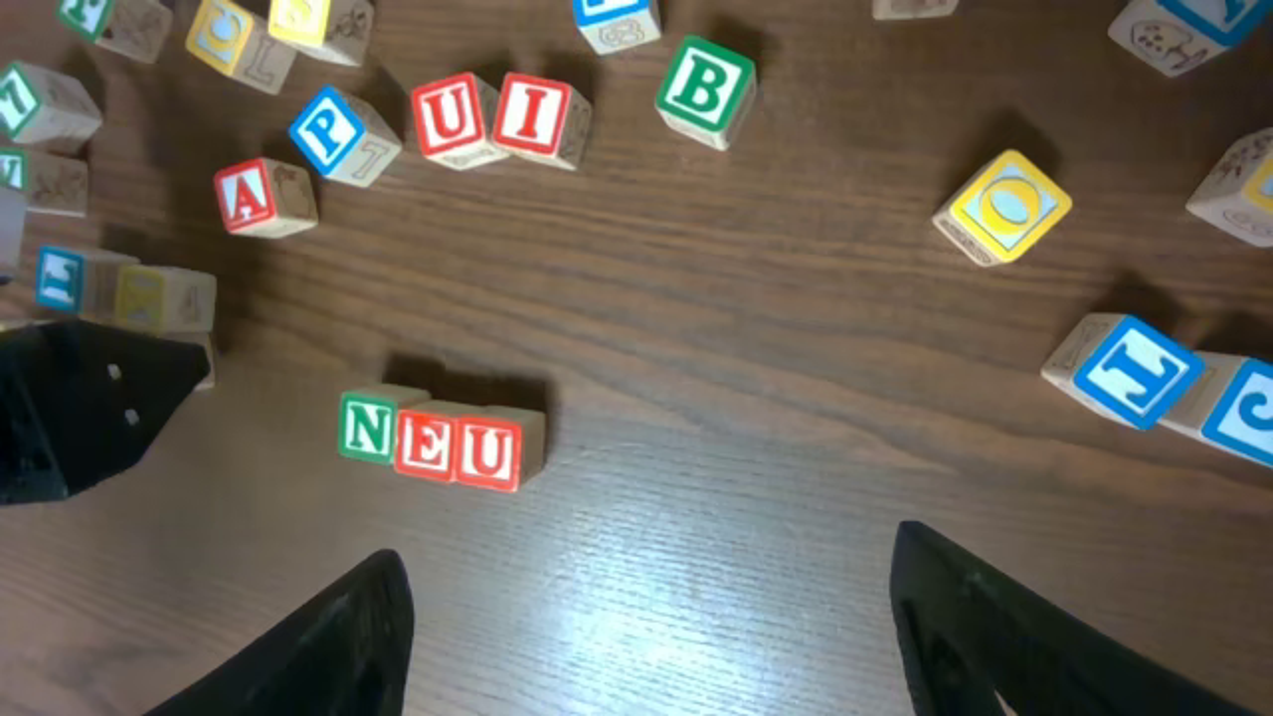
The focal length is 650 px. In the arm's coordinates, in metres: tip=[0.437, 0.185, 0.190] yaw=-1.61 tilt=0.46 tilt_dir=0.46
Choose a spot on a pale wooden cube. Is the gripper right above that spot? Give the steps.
Pale wooden cube: pixel (50, 118)
Going straight down, the gripper lands at: (734, 422)
Offset right in the image ≈ -0.349 m
Offset up in the image ≈ 0.149 m
Image right, in the arm's axes = (cos(yaw), sin(yaw)) = (cos(-1.61), sin(-1.61)) = (-0.039, -0.999)
Image up, in the arm's axes = (-sin(yaw), cos(yaw)) = (0.999, -0.039)
Move = offset right × image right + offset up × image up = -0.349 × (-0.039, -0.999) + 0.149 × (0.999, -0.039) = (0.162, 0.343) m
New position = tip + move = (0.437, 0.185) + (0.162, 0.343) = (0.599, 0.528) m
Length of the move = √(0.162² + 0.343²) = 0.379 m
Lined up (within 0.02 m)? 0.379 ≥ 0.02, so no
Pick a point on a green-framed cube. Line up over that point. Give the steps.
Green-framed cube: pixel (705, 102)
Going straight down, the gripper lands at: (734, 422)
Offset right in the image ≈ -0.010 m
Offset up in the image ≈ 0.128 m
Image right, in the arm's axes = (cos(yaw), sin(yaw)) = (cos(-1.61), sin(-1.61)) = (-0.039, -0.999)
Image up, in the arm's axes = (-sin(yaw), cos(yaw)) = (0.999, -0.039)
Move = offset right × image right + offset up × image up = -0.010 × (-0.039, -0.999) + 0.128 × (0.999, -0.039) = (0.128, 0.005) m
New position = tip + move = (0.437, 0.185) + (0.128, 0.005) = (0.565, 0.190) m
Length of the move = √(0.128² + 0.005²) = 0.128 m
Lined up already (within 0.02 m)? 0.128 ≥ 0.02, so no
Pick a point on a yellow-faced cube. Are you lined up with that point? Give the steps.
Yellow-faced cube: pixel (1009, 205)
Going straight down, the gripper lands at: (734, 422)
Offset right in the image ≈ 0.098 m
Offset up in the image ≈ 0.084 m
Image right, in the arm's axes = (cos(yaw), sin(yaw)) = (cos(-1.61), sin(-1.61)) = (-0.039, -0.999)
Image up, in the arm's axes = (-sin(yaw), cos(yaw)) = (0.999, -0.039)
Move = offset right × image right + offset up × image up = 0.098 × (-0.039, -0.999) + 0.084 × (0.999, -0.039) = (0.080, -0.101) m
New position = tip + move = (0.437, 0.185) + (0.080, -0.101) = (0.517, 0.084) m
Length of the move = √(0.080² + (-0.101)²) = 0.129 m
Lined up (within 0.02 m)? 0.129 ≥ 0.02, so no
